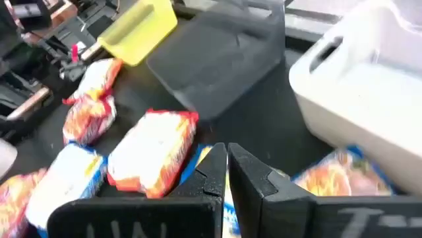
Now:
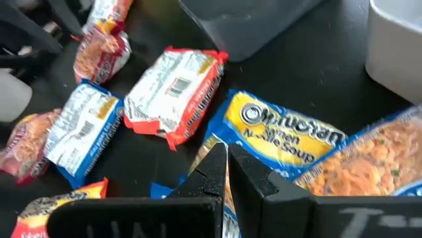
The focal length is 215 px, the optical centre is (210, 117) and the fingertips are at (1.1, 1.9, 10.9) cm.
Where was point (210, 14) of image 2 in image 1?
[180, 85]
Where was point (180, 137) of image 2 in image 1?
[158, 191]
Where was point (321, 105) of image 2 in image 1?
[275, 154]
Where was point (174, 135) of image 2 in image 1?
[152, 190]
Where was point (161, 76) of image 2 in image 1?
[143, 135]
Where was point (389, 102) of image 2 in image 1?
[322, 151]
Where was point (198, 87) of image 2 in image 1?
[175, 143]
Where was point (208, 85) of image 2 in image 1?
[183, 142]
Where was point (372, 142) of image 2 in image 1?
[305, 181]
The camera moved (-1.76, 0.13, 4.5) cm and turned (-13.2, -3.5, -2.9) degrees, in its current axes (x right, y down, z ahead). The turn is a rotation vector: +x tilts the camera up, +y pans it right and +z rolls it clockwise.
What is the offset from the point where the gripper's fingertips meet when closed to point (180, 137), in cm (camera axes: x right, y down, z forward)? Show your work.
Same point in image 1: (158, 191)
Lens distortion: small
Corrected for the turn = (158, 191) rotated by (13.2, 3.5, 2.9) degrees = (172, 136)
Shift in x = 172 - 180 = -8 px, too small to triangulate
Depth by eye ≈ 23.1 cm
Right of the camera = (x - centre x) · depth / focal length = (180 - 210) · 23.1 / 215 = -3.2 cm
Down from the camera = (y - centre y) · depth / focal length = (137 - 117) · 23.1 / 215 = 2.1 cm
Offset = (right, down, depth) - fingertips = (-3.2, 2.1, 23.1) - (1.1, 1.9, 10.9) = (-4.3, 0.2, 12.2) cm
Would closing now pinch that exact spot? no
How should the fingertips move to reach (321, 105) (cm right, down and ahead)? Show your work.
Same point in image 1: (275, 154)
Lens distortion: small
Corrected for the turn = (275, 154) rotated by (13.2, 3.5, 2.9) degrees = (288, 108)
Shift in x = 288 - 321 = -33 px
Pixels from centre = 288 - 210 = 78 px
Depth = (focal length · move right - pixels from centre · move ahead) / shift = (215 · (-1.76) - 78 · 4.5) / (-33) = (-378.4 - 351) / (-33) = -729.4 / (-33) = 22.1 cm
Right of the camera = (x - centre x) · depth / focal length = (321 - 210) · 22.1 / 215 = 11.4 cm
Down from the camera = (y - centre y) · depth / focal length = (105 - 117) · 22.1 / 215 = -1.2 cm
Offset = (right, down, depth) - fingertips = (11.4, -1.2, 22.1) - (1.1, 1.9, 10.9) = (10.3, -3.1, 11.2) cm
Would closing now pinch that exact spot? no
